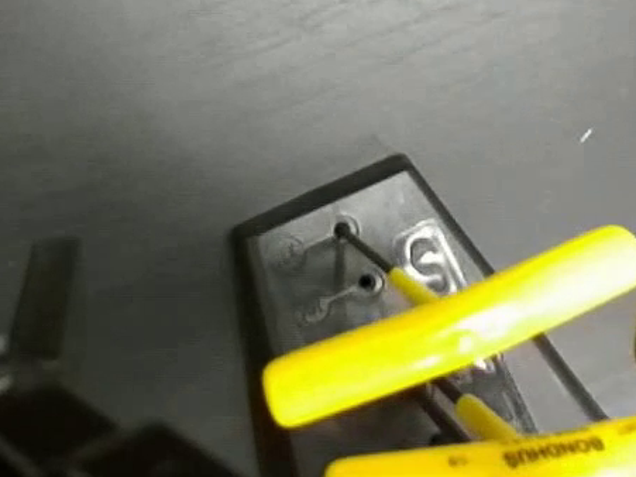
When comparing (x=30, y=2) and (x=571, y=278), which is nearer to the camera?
(x=571, y=278)

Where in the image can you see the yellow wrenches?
(457,325)

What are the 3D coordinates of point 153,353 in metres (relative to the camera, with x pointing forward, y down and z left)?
(0.305, 0.034, 0.049)

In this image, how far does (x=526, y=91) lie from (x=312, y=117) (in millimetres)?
65

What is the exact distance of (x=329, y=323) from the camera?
30.9 cm

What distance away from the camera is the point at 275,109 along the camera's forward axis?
301mm

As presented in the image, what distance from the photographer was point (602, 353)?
1.120 ft

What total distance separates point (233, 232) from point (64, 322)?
178 mm

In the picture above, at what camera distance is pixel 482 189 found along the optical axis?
321 millimetres

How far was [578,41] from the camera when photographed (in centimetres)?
31.9

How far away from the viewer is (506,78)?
0.32m

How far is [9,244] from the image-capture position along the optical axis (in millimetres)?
290

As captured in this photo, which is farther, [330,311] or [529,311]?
[330,311]

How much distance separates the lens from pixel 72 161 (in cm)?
29.0

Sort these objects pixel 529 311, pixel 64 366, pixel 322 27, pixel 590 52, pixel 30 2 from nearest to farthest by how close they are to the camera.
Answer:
pixel 64 366 < pixel 529 311 < pixel 30 2 < pixel 322 27 < pixel 590 52

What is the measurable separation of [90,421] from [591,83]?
0.25 m

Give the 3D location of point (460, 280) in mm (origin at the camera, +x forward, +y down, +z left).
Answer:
(313, 12, -40)

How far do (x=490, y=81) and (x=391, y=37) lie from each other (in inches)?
1.29
